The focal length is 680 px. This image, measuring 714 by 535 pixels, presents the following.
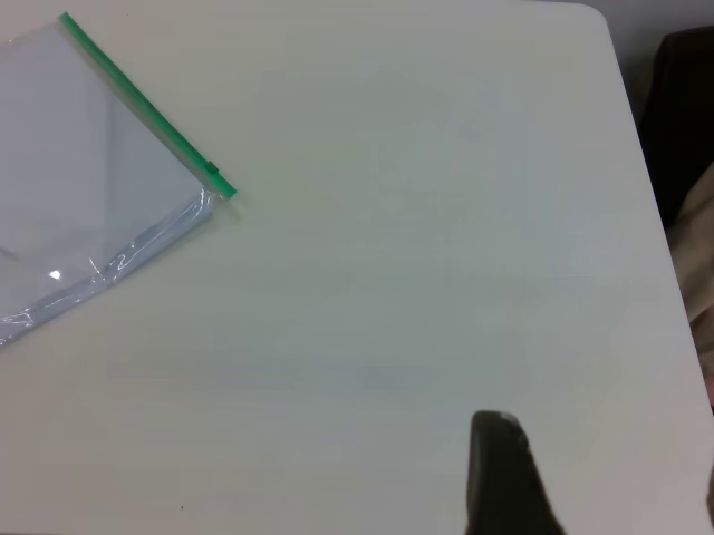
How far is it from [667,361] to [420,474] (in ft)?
0.693

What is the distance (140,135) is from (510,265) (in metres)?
0.345

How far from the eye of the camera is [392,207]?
584mm

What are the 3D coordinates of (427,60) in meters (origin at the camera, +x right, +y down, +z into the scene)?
(0.076, -0.211, 0.675)

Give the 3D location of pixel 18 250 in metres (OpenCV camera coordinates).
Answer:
(-0.266, -0.018, 0.547)

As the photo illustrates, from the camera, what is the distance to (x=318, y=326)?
1.725ft

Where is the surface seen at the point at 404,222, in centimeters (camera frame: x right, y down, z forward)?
(4.6, -4.3, 57.7)

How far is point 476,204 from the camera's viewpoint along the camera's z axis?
0.589 m

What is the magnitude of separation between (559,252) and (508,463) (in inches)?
19.23

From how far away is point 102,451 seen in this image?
472 mm

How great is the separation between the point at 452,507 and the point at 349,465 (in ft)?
0.244

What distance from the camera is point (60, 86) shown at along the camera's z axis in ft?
2.097

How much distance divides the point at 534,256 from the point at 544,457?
0.167m

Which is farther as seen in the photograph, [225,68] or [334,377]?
[225,68]

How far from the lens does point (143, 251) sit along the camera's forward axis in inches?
21.70

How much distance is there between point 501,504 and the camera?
0.091 meters

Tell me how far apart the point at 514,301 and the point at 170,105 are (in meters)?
0.359

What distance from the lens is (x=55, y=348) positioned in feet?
1.673

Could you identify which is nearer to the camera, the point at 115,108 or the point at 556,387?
the point at 556,387

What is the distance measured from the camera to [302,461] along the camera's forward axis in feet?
1.550

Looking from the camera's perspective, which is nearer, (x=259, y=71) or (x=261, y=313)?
(x=261, y=313)
